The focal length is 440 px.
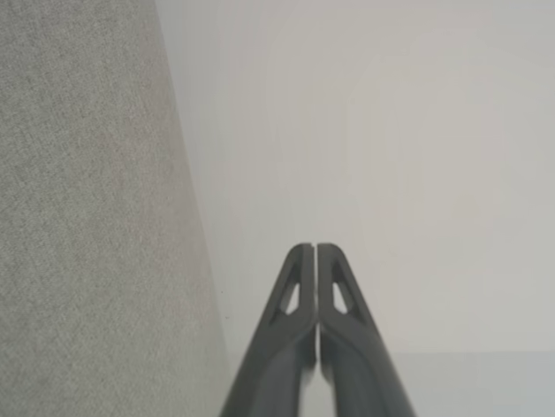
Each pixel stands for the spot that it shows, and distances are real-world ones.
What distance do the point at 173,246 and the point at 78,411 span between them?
0.133 metres

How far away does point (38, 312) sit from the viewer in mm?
185

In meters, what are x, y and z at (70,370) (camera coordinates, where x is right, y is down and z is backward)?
(-0.095, 0.074, -0.207)

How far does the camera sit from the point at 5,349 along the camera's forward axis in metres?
0.171

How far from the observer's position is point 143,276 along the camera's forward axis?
273 millimetres

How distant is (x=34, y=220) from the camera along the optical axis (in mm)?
182

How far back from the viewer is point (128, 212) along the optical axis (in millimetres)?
254

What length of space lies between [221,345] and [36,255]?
1.058 feet

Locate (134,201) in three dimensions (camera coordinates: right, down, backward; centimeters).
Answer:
(-8.6, -0.5, -26.2)

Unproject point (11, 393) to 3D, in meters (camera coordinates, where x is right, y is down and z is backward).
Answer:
(-0.102, 0.071, -0.174)

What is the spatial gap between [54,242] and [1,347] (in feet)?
0.149

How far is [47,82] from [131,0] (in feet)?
0.337

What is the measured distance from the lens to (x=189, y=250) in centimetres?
37.0

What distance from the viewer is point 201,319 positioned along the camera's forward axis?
0.398m

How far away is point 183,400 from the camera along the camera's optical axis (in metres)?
0.345

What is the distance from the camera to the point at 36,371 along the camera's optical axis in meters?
0.187

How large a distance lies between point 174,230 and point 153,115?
0.283 ft

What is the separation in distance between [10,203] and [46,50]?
67 millimetres
